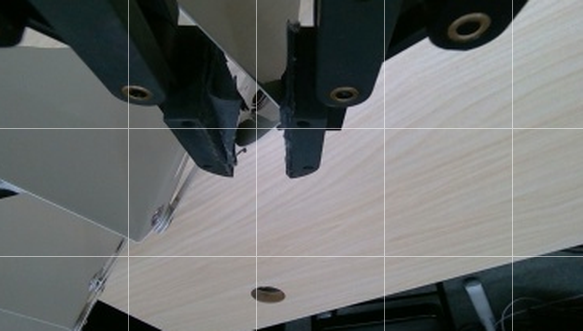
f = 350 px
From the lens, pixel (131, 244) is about 0.43 meters away.
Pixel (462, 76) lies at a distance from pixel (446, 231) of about 0.19 meters.
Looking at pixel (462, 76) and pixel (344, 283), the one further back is pixel (344, 283).
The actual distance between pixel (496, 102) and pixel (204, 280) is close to 0.41 meters.
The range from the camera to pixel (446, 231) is 0.38 meters.
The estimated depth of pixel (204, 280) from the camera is 0.48 meters.
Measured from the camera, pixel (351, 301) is 0.50 meters away.
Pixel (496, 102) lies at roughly 0.27 meters from the camera.
